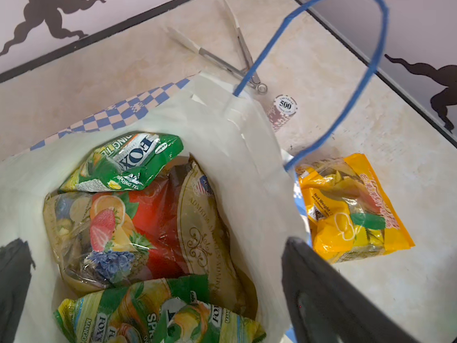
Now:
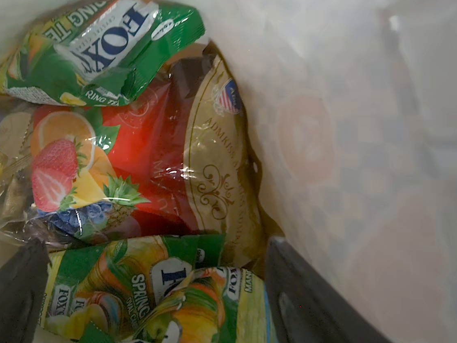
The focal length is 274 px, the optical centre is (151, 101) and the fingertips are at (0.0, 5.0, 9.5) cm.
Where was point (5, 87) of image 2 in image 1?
[77, 183]
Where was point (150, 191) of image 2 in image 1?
[157, 244]
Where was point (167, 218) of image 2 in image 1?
[169, 264]
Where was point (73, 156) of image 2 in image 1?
[113, 218]
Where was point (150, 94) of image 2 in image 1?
[156, 185]
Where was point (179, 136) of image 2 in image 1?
[174, 210]
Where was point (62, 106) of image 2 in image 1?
[107, 191]
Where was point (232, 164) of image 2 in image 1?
[208, 227]
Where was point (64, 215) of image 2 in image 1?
[104, 264]
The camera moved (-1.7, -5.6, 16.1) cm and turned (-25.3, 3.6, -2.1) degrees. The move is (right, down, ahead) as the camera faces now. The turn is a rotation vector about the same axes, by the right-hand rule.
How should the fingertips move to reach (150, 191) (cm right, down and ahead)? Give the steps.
In image 1: (157, 244)
Lens distortion: small, but non-square pixels can throw off triangulation
Estimated depth: about 19.8 cm
Right of the camera: about -0.1 cm
Down from the camera: about 6.1 cm
Offset = (right, down, depth) - fingertips = (-0.1, 6.1, 19.8) - (0.0, 5.0, 9.5) = (-0.1, 1.1, 10.3) cm
Between the fingers? no
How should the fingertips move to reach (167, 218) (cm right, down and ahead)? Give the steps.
In image 1: (169, 264)
Lens distortion: small
Corrected for the turn = (169, 264) rotated by (25.3, -3.6, 2.1) degrees = (147, 127)
Shift in y = 127 - 218 = -91 px
Pixels from centre = 127 - 101 = 26 px
Depth = (focal length * move down - pixels from centre * move ahead) / shift = (274 * (-5.6) - 26 * 16.1) / (-91) = (-1534.4 - 418.6) / (-91) = -1953 / (-91) = 21.5 cm
Right of the camera: about 1.3 cm
Down from the camera: about 8.5 cm
Offset = (right, down, depth) - fingertips = (1.3, 8.5, 21.5) - (0.0, 5.0, 9.5) = (1.3, 3.5, 12.0) cm
Between the fingers? no
